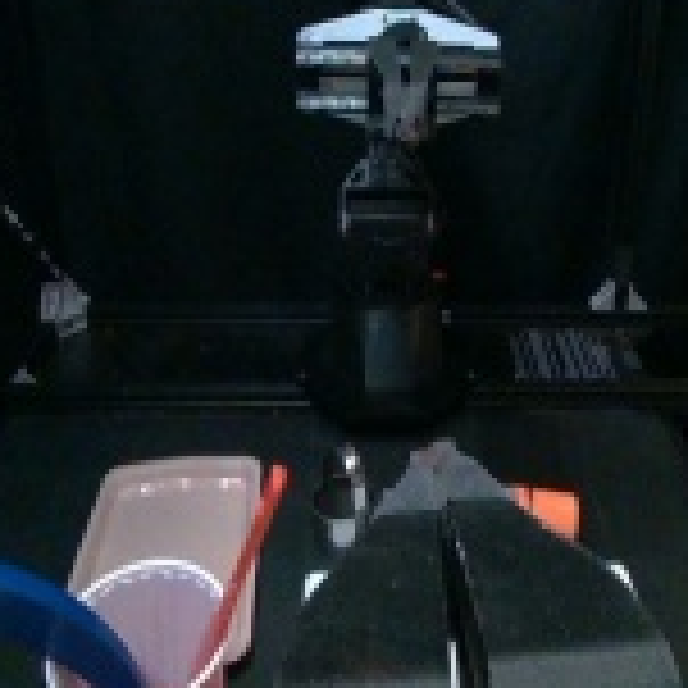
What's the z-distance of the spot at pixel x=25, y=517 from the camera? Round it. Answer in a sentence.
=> The spot at pixel x=25, y=517 lies at roughly 61 cm from the camera.
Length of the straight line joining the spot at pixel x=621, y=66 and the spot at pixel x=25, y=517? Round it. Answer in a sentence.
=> The real-world distance between the spot at pixel x=621, y=66 and the spot at pixel x=25, y=517 is approximately 69 cm.
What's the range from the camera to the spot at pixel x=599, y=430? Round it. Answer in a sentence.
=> Along the camera's viewing axis, the spot at pixel x=599, y=430 is 67 cm out.
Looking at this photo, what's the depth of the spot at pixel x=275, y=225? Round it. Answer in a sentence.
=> The distance from the camera to the spot at pixel x=275, y=225 is 87 cm.
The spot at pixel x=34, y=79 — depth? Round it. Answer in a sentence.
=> From the viewpoint of this photo, the spot at pixel x=34, y=79 is 80 cm away.
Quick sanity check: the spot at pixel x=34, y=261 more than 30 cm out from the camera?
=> yes
